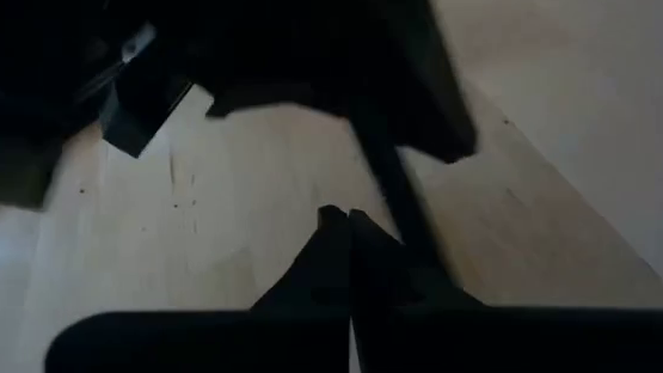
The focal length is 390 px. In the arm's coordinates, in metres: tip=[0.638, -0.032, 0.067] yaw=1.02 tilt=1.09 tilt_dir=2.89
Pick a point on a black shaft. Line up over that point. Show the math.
Black shaft: at (398, 187)
Going straight down, the gripper lands at: (408, 285)
Offset right in the image ≈ 0.016 m, after correcting for the viewing angle (in raw pixels, the point is left of the landing spot)
Offset up in the image ≈ 0.008 m
Image right, in the arm's axes = (cos(yaw), sin(yaw)) = (cos(1.02), sin(1.02)) = (0.523, 0.852)
Image up, in the arm's axes = (-sin(yaw), cos(yaw)) = (-0.852, 0.523)
Move = offset right × image right + offset up × image up = 0.016 × (0.523, 0.852) + 0.008 × (-0.852, 0.523) = (0.002, 0.018) m
Goal = tip + move = (0.638, -0.032) + (0.002, 0.018) = (0.640, -0.014) m
Length of the move = √(0.002² + 0.018²) = 0.018 m
Lined up already (within 0.02 m)? 0.018 < 0.02, so yes
